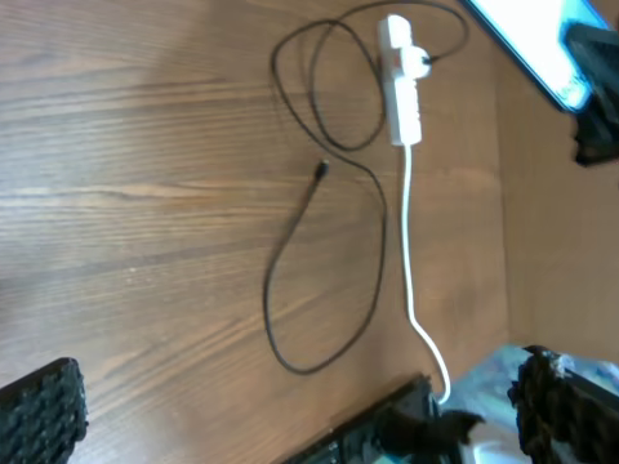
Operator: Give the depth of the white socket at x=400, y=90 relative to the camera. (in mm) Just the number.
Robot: 684
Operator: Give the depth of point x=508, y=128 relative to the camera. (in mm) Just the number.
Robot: 1003
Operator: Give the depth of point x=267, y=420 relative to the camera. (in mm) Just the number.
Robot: 525
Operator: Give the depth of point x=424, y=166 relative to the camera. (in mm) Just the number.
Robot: 782
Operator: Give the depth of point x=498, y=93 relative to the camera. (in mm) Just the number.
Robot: 1009
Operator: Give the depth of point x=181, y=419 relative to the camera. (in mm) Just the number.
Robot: 443
